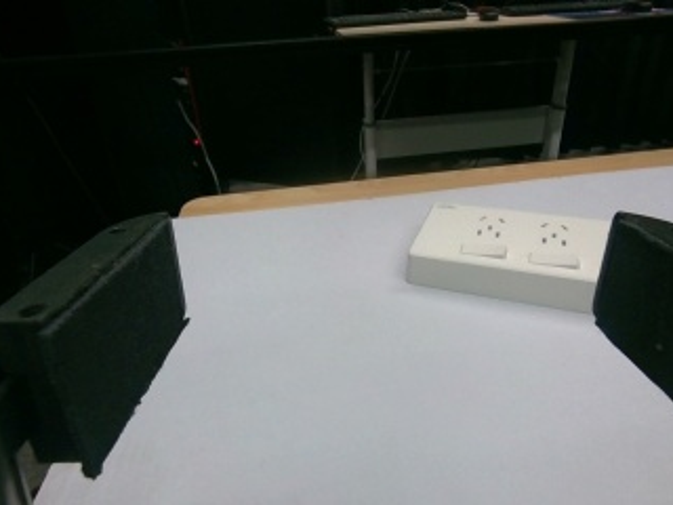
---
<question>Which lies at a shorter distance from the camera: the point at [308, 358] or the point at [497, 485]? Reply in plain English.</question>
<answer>Between the point at [308, 358] and the point at [497, 485], the one that comes first in depth is the point at [497, 485].</answer>
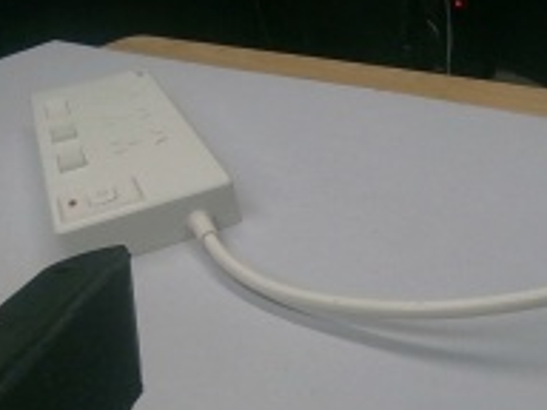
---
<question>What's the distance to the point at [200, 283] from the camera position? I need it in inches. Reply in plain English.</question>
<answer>The depth of the point at [200, 283] is 10.8 in.</answer>
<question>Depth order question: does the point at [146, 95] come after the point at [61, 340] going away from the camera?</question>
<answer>yep</answer>
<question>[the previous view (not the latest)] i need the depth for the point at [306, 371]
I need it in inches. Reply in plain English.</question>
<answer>From the lens, the point at [306, 371] is about 9.9 in away.</answer>
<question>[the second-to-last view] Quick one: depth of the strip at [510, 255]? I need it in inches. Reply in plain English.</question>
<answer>The estimated depth of the strip at [510, 255] from the camera is 11.8 in.</answer>
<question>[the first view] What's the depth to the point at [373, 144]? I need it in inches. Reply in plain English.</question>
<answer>Seen from the camera, the point at [373, 144] lies at a depth of 69.5 in.</answer>
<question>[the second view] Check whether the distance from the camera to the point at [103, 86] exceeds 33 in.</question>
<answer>nope</answer>
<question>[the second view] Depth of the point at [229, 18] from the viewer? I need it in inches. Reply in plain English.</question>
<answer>The distance from the camera to the point at [229, 18] is 64.6 in.</answer>
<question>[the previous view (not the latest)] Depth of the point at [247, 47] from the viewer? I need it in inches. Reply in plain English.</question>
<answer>Along the camera's viewing axis, the point at [247, 47] is 41.4 in out.</answer>
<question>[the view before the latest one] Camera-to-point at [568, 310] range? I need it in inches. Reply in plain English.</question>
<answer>The point at [568, 310] is at a depth of 11.1 in.</answer>
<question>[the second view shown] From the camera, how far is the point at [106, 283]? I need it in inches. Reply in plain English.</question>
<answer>The range from the camera to the point at [106, 283] is 3.4 in.</answer>
